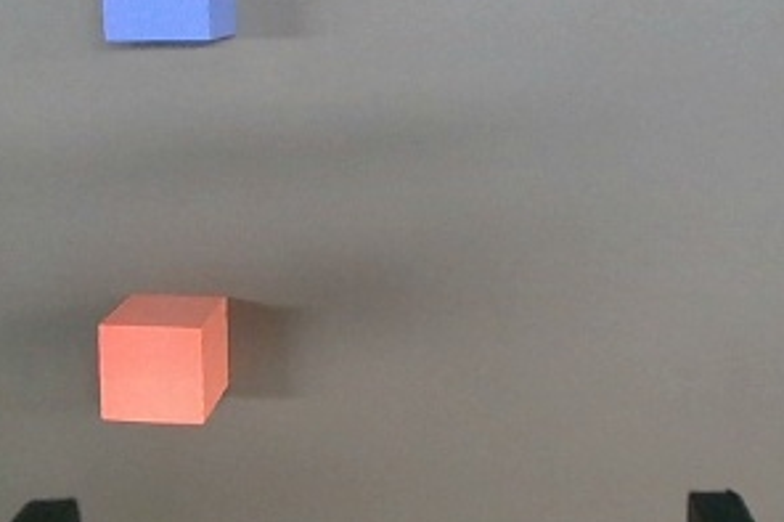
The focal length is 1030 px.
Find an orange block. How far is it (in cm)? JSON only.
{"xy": [162, 340], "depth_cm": 60.3}
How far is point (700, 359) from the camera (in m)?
0.656
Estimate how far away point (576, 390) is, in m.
0.662
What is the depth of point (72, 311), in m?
0.666
